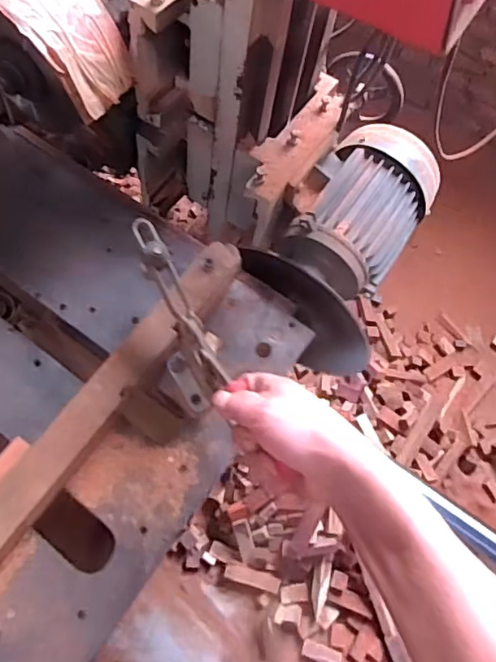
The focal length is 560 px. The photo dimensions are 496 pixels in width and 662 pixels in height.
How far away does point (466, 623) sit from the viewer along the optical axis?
360 millimetres

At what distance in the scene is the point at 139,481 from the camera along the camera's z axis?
577 mm

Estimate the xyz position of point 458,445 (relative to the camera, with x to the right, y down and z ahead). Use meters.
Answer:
(0.486, 0.249, 1.378)

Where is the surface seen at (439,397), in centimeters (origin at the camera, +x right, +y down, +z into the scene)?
(47.0, 14.8, 143.9)

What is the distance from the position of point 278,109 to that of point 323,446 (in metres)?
0.50

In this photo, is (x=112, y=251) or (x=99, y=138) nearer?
(x=112, y=251)

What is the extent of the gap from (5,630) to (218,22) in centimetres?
63.0

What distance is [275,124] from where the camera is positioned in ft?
2.45

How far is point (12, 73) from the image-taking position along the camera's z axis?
1.944ft

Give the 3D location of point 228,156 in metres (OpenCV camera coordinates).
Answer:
(-0.028, -0.253, 0.766)

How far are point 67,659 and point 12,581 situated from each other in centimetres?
8.0

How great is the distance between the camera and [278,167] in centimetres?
72.8

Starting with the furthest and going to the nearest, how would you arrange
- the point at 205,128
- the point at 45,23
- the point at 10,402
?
the point at 205,128 → the point at 10,402 → the point at 45,23

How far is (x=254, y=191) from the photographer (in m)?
0.71

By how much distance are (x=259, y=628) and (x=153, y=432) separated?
49.6 centimetres

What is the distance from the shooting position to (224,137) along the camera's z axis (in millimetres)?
739

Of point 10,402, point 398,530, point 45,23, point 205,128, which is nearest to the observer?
point 398,530

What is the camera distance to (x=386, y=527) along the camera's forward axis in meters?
0.40

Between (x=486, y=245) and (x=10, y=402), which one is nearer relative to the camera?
(x=10, y=402)

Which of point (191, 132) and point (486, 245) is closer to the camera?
point (191, 132)

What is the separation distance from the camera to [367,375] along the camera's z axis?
1384 mm

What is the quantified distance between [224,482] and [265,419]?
3.031 ft

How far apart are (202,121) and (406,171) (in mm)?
299
